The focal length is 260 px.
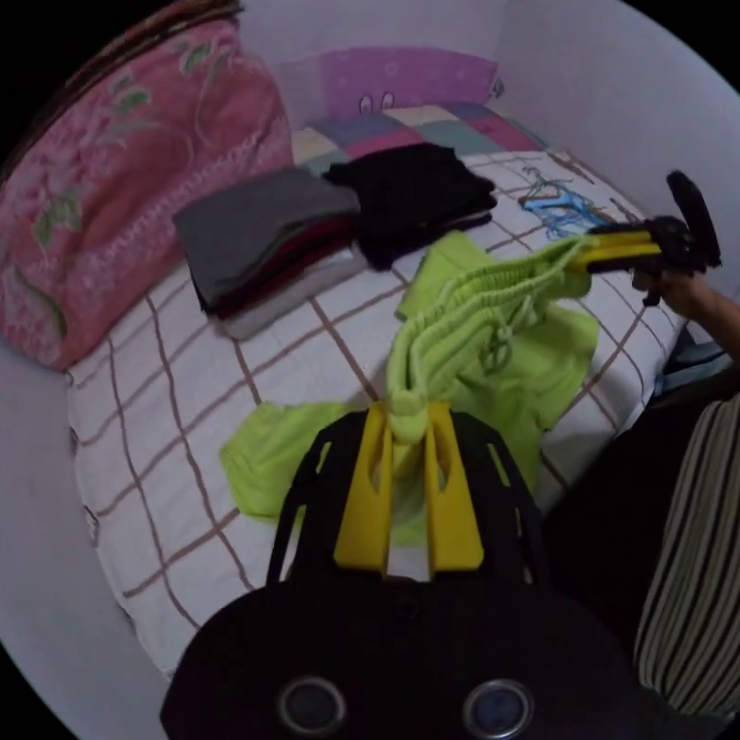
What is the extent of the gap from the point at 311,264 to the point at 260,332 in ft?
0.549

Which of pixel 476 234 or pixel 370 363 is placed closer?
pixel 370 363

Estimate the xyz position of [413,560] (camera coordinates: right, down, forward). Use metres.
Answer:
(0.057, 0.268, 0.301)

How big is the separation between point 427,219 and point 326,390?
40.8 centimetres

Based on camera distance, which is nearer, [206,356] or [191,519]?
[191,519]

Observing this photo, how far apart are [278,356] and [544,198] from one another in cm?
95.5

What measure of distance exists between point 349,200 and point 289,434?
40.4 cm

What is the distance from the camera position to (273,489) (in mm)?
365

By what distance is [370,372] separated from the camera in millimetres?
447

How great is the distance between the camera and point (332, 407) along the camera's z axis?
1.353 feet

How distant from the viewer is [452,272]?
1.622 ft

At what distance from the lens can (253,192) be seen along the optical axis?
0.441 m

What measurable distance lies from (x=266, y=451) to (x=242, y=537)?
6.06 inches

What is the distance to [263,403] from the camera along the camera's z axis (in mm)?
432

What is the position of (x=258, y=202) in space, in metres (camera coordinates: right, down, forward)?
(-0.214, -0.319, 0.422)

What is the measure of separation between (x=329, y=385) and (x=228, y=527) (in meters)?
0.304

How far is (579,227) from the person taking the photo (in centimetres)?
61.3

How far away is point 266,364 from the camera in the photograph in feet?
1.557

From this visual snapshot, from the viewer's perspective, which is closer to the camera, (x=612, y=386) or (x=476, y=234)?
(x=612, y=386)

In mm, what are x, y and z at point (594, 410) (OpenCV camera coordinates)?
(434, 64, 383)

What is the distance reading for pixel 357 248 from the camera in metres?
0.539
